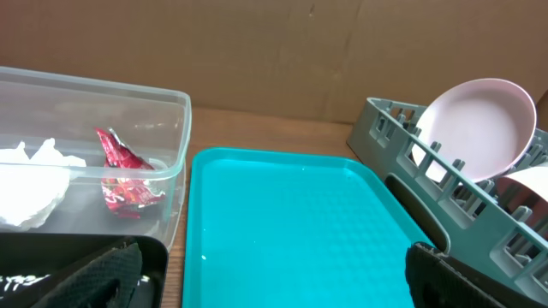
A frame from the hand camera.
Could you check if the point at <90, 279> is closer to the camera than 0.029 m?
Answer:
Nope.
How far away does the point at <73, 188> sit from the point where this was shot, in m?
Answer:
0.21 m.
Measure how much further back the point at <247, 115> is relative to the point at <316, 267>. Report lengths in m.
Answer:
0.31 m.
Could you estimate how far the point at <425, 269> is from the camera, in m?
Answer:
0.08 m.
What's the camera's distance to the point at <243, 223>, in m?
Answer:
0.33 m.
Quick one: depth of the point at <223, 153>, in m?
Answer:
0.43 m.
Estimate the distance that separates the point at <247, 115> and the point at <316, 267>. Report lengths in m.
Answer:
0.39 m.
